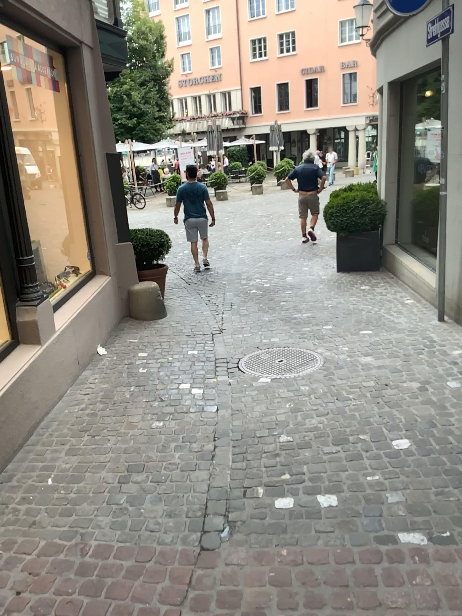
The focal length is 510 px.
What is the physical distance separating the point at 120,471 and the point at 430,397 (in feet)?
6.82

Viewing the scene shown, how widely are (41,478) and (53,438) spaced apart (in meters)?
0.44

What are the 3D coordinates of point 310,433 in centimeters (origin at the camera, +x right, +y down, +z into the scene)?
(50, 82, 316)

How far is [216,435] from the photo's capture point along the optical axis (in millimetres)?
3238

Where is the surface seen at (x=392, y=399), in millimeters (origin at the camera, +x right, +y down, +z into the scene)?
(1105, 669, 3479)

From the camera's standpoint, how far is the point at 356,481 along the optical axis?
264 centimetres

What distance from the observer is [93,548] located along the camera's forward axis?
7.41ft

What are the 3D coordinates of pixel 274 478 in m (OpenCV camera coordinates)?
(0.24, 0.95, 2.74)

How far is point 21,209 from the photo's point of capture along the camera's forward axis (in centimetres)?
357

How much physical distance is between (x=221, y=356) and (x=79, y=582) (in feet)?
8.85

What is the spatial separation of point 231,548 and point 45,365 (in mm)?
1908

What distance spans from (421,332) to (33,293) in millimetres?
3410

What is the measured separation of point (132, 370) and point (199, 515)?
2050 mm

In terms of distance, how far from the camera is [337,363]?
427 centimetres

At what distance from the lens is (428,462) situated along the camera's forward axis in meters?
2.72

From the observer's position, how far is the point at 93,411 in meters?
3.61

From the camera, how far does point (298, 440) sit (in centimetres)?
309

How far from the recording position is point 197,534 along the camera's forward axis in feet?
7.69
